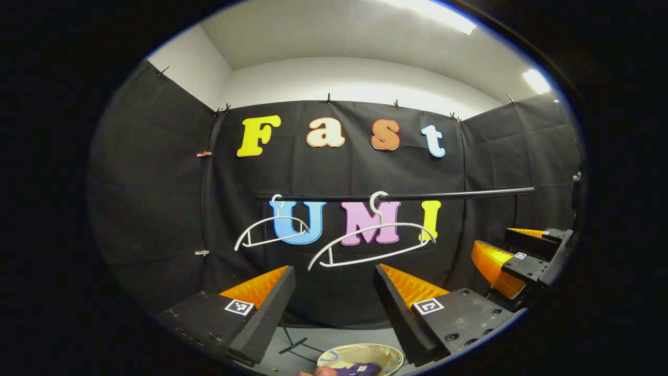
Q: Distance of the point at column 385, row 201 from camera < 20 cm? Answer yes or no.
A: No
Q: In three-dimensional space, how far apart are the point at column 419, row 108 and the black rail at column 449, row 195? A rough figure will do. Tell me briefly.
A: 126 cm
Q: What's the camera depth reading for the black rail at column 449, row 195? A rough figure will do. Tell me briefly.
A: About 31 cm from the camera.
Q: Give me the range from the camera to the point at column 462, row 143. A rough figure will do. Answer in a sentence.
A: It's about 105 cm away.
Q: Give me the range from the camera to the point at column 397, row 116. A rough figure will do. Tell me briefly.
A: Approximately 105 cm.
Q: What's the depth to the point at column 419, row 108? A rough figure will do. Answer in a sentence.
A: I'd estimate 114 cm.
